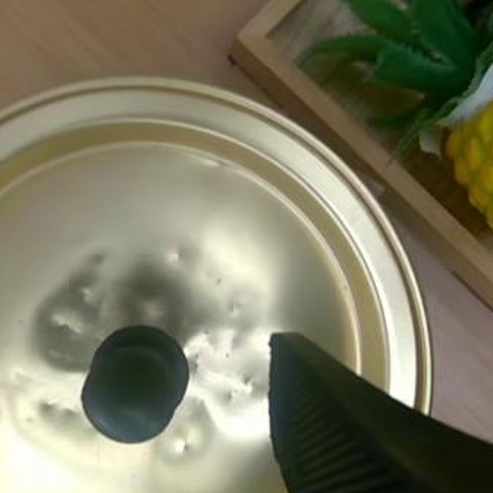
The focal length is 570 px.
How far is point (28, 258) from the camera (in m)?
0.172
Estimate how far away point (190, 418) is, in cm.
16.7
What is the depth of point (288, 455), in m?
0.108
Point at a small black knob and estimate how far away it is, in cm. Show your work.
Location: (134, 382)
Edges: (89, 366), (180, 402)
Size in the image = √((180 - 89)² + (402 - 366)²) = 98 px
Real size ≈ 2.5 cm
Depth = focal length · real size / size in the image = 570 · 2.5 / 98 = 14.5 cm
